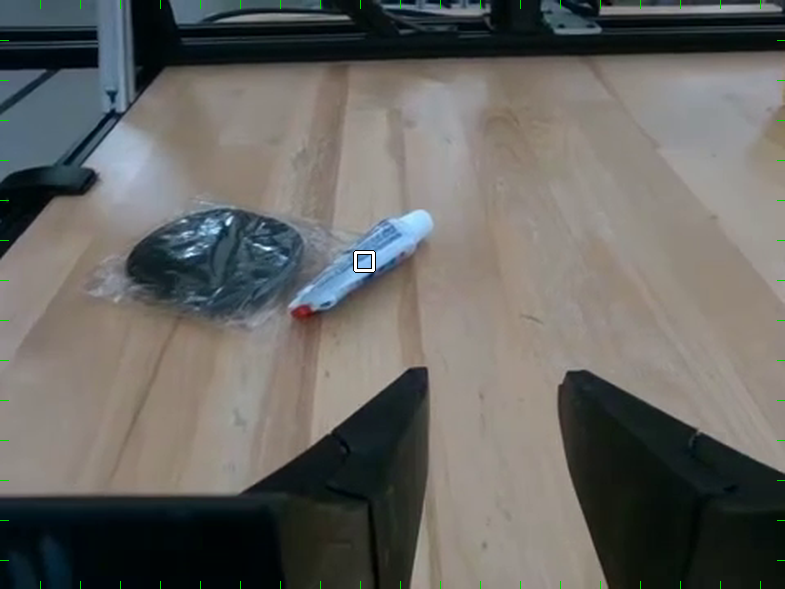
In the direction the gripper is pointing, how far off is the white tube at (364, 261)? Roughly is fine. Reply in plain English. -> The axial distance from the jaws to the white tube at (364, 261) is 16 centimeters.
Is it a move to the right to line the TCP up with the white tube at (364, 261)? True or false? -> False.
